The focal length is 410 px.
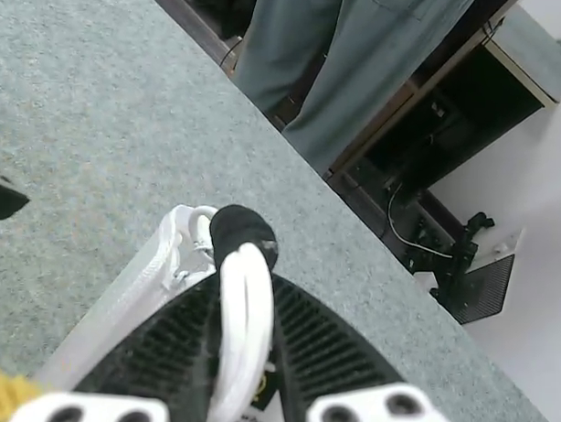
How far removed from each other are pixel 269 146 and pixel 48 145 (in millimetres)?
230

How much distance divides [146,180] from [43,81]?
138mm

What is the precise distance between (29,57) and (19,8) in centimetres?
7.0

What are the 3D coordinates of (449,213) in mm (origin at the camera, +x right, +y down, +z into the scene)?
(706, 11, 1705)

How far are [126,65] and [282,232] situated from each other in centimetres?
25.1

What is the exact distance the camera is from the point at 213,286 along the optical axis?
4.59 inches

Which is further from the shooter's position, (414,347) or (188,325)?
(414,347)

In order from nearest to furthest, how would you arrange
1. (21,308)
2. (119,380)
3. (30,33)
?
(119,380)
(21,308)
(30,33)

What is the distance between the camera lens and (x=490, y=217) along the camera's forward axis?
1597mm

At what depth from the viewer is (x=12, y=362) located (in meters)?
0.29

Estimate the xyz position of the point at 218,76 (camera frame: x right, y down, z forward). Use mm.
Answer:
(-78, -170, 523)

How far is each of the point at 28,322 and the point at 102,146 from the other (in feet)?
0.56

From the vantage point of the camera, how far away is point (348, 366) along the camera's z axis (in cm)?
8.8

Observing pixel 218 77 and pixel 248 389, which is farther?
pixel 218 77

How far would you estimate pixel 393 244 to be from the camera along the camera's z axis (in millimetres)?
1573

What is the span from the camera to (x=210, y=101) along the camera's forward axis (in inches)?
19.33

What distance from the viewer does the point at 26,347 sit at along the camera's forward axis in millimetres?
295

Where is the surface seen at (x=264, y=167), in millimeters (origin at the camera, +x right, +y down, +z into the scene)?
(-18, -50, 476)

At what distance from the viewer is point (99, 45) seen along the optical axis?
455 mm

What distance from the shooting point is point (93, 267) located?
13.44 inches

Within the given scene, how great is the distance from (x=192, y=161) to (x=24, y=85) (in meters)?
0.17

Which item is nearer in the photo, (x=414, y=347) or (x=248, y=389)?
(x=248, y=389)

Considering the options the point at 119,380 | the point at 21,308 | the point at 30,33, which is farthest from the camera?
the point at 30,33
